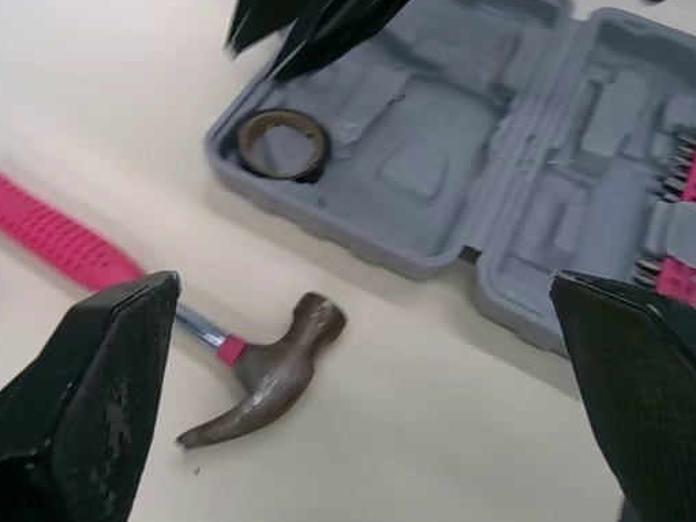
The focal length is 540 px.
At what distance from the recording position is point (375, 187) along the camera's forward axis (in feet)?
0.787

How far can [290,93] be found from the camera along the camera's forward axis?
0.255m

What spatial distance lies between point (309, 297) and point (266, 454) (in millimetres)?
58

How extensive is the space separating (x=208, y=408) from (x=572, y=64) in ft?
0.773

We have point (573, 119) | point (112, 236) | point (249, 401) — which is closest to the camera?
point (249, 401)

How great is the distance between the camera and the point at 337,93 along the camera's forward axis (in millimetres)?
260

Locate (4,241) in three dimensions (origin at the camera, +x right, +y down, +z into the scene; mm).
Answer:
(-143, -8, 215)

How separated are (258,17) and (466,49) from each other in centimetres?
13.8

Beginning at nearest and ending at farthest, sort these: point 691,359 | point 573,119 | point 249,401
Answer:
point 691,359 → point 249,401 → point 573,119

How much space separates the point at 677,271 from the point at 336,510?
0.539ft

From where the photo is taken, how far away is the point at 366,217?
0.233 meters

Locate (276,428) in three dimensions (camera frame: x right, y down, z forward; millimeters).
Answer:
(-26, 61, 196)

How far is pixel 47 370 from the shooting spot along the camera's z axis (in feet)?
0.206

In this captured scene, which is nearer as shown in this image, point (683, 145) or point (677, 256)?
point (677, 256)

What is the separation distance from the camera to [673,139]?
0.872 ft

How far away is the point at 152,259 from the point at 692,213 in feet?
0.755

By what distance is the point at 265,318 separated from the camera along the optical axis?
21.3 cm

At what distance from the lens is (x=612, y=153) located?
0.822 ft

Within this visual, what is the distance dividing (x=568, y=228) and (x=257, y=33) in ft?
0.505

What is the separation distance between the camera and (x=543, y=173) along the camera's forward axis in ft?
0.818

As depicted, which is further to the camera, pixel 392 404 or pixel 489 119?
pixel 489 119

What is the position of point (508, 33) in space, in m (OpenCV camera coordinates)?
(0.088, -0.125, 0.294)

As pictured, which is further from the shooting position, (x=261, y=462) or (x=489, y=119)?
(x=489, y=119)
